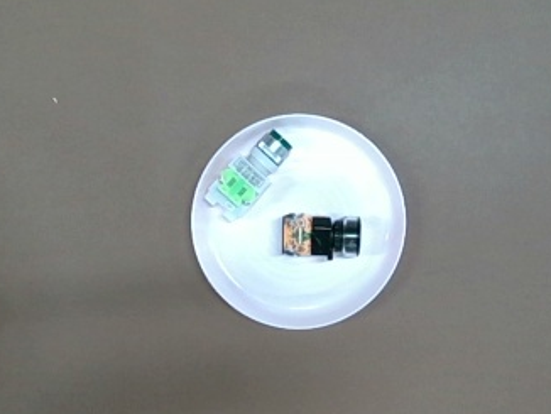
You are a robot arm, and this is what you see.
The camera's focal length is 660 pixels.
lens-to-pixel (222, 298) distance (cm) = 57.2
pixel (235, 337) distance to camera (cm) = 58.6
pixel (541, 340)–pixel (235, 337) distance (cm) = 27.4
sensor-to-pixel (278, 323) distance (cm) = 57.2
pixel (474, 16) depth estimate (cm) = 56.9
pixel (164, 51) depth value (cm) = 58.5
